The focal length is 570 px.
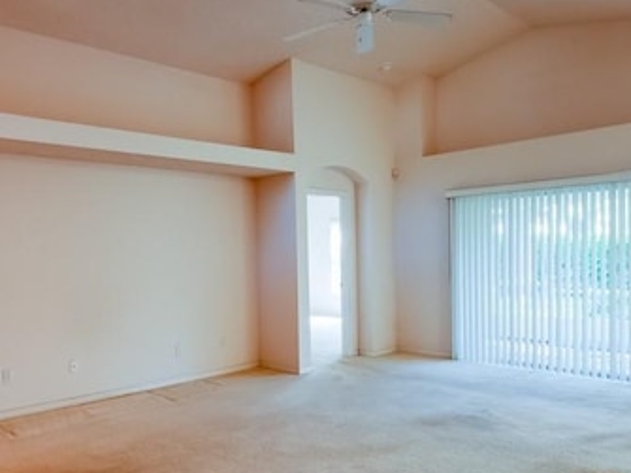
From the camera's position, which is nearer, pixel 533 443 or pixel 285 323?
pixel 533 443

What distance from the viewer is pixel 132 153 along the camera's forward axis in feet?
16.3

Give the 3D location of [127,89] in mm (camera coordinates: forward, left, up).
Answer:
(5627, 1942, 1506)

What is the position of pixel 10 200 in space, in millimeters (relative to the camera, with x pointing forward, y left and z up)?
(4629, 2698, 326)

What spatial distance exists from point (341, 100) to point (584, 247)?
314 cm

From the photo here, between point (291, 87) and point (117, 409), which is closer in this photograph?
point (117, 409)

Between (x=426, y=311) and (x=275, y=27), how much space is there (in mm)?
4114

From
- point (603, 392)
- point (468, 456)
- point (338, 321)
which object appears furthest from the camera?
point (338, 321)

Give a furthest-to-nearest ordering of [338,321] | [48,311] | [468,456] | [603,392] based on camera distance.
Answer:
[338,321] > [603,392] > [48,311] > [468,456]

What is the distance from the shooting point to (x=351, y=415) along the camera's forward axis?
492 centimetres

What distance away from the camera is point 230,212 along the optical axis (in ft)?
21.8

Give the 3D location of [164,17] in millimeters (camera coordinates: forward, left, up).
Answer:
(5196, 1417, 2024)

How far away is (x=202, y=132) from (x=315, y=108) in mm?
1392

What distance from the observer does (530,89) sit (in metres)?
7.26

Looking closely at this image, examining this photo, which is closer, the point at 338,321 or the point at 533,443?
the point at 533,443

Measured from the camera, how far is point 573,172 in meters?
6.71

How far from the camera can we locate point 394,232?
318 inches

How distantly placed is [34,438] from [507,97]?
21.1 ft

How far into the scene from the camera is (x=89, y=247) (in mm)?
5209

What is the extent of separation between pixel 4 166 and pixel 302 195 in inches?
128

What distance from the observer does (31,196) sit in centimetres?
477

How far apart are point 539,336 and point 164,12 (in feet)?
17.4

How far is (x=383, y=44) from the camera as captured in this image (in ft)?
22.0
